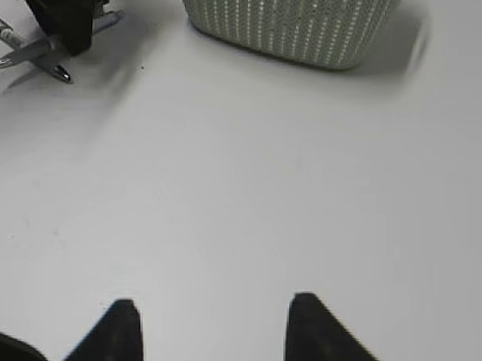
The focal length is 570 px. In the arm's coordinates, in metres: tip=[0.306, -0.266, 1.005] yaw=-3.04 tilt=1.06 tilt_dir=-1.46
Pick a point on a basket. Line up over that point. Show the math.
Basket: pixel (311, 13)
Spot straight below the gripper: below the image
Error right in the image ≈ 0.083 m
Error up in the image ≈ 0.365 m
Image right, in the arm's axes = (cos(yaw), sin(yaw)) = (cos(-3.04), sin(-3.04)) = (-0.995, -0.101)
Image up, in the arm's axes = (-sin(yaw), cos(yaw)) = (0.101, -0.995)
Move = error right × image right + error up × image up = 0.083 × (-0.995, -0.101) + 0.365 × (0.101, -0.995) = (-0.046, -0.372) m
New position = tip + move = (0.306, -0.266) + (-0.046, -0.372) = (0.260, -0.638) m
Length of the move = √((-0.046)² + (-0.372)²) = 0.375 m
Already lined up (within 0.02 m)? 0.375 ≥ 0.02, so no
